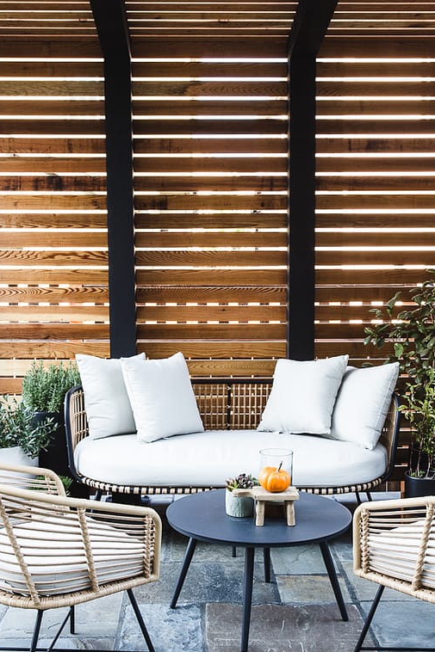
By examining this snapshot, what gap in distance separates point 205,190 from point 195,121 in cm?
45

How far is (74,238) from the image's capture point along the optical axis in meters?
5.30

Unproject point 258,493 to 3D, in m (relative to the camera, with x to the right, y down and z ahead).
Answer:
(0.17, 0.69, 3.28)

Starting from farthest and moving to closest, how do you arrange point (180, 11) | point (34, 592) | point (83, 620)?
point (180, 11) > point (83, 620) > point (34, 592)

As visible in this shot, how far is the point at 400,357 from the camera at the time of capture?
5102 mm

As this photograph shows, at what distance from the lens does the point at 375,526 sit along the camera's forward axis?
3.90 meters

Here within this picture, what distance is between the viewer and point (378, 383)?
4390mm

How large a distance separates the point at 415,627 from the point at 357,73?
3474mm

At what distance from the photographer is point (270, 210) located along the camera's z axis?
529 cm

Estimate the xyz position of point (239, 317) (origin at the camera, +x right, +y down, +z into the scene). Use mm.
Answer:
(145, -56, 5370)

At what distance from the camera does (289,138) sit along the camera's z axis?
5.06 meters

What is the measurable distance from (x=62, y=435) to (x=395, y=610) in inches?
92.0

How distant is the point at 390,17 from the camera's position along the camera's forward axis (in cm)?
483

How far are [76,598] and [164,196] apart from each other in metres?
3.14

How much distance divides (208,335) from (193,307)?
0.22 m

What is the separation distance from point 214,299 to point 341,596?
244 centimetres

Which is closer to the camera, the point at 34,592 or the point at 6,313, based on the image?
the point at 34,592

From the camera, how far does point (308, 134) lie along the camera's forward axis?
5.04 m

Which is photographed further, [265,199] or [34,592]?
[265,199]

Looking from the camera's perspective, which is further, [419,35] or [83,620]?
[419,35]

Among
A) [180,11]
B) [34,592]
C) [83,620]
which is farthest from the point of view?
[180,11]

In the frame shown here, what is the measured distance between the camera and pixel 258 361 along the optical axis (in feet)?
17.6

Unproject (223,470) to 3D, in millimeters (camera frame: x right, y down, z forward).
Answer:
(31, 742, 4098)
